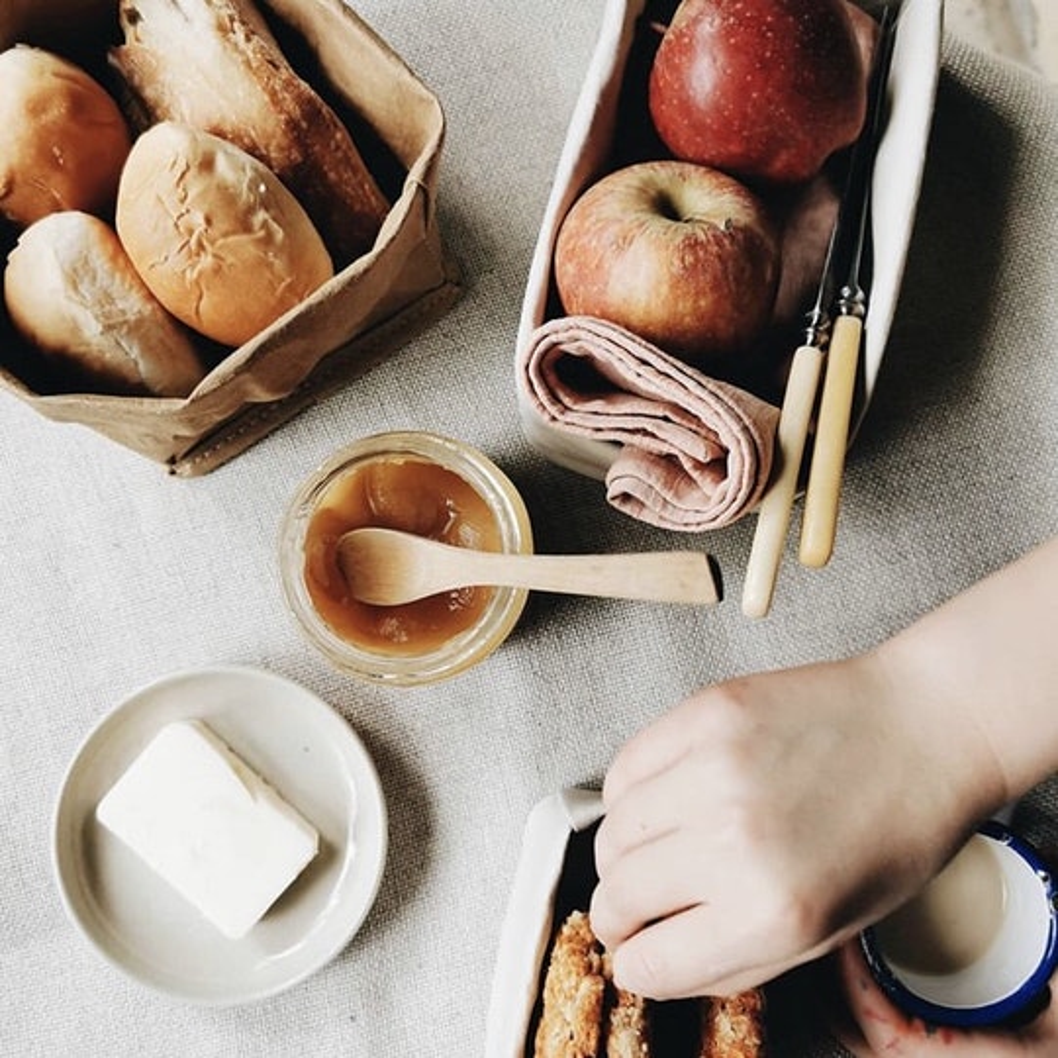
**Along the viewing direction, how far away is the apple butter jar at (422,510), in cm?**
69.5

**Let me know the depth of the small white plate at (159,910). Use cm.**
68.6

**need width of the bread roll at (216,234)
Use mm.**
54

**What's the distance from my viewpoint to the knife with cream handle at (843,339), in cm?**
61.5

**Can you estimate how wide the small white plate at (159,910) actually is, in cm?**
12.0

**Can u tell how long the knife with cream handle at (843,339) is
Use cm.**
18.2

